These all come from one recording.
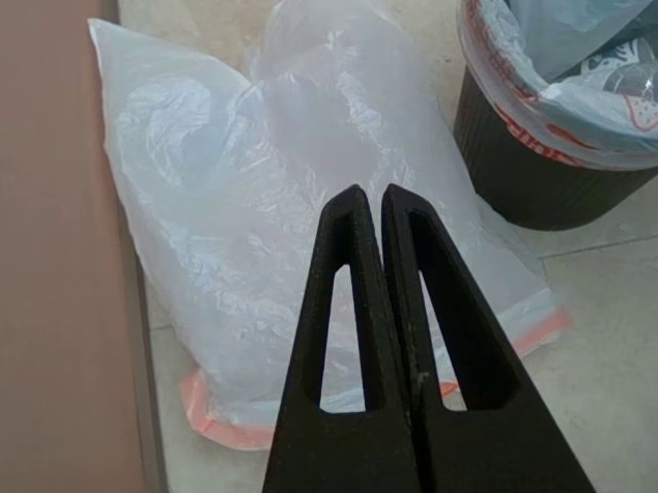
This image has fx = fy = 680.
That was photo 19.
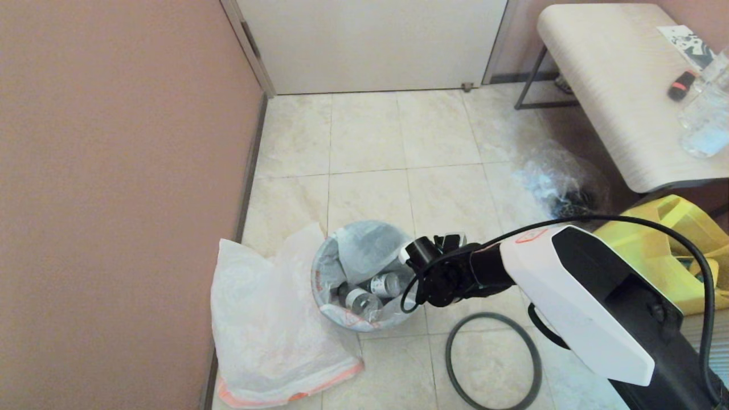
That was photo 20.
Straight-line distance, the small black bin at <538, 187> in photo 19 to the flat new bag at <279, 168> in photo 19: 23.4 cm.
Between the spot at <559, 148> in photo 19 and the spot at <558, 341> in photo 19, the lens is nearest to the spot at <559, 148> in photo 19.
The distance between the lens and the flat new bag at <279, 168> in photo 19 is 62.9 cm.
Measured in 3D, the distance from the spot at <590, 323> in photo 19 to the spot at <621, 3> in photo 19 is 31.5 cm.
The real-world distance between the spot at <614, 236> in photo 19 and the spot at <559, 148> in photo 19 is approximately 29.0 cm.
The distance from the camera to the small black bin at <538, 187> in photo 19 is 59.6 cm.
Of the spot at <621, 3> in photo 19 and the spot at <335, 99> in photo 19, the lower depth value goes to the spot at <621, 3> in photo 19.
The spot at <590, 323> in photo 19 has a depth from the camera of 69.6 cm.
